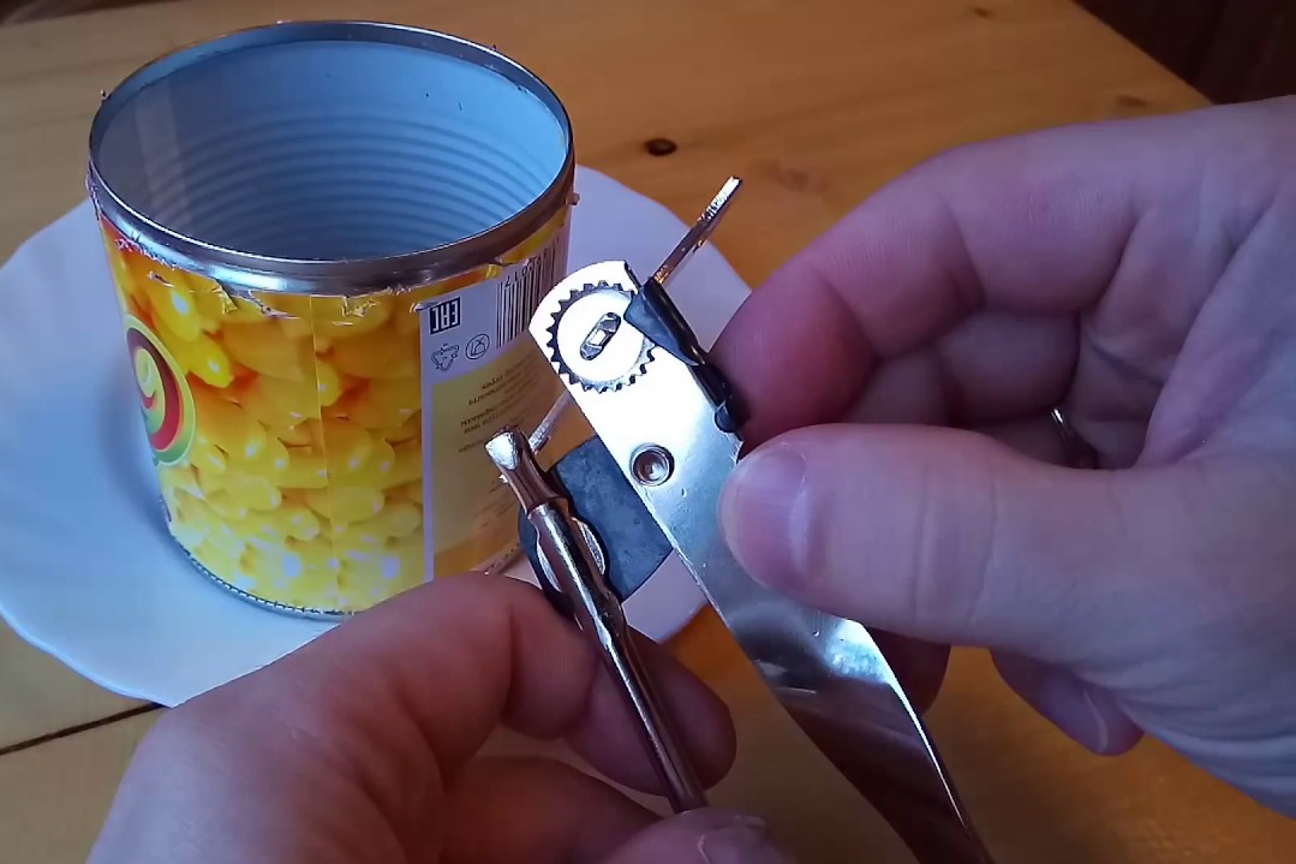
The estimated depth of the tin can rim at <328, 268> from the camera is 27.8 cm.
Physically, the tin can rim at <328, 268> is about 7.8 cm in length.
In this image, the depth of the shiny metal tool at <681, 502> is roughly 28.3 cm.
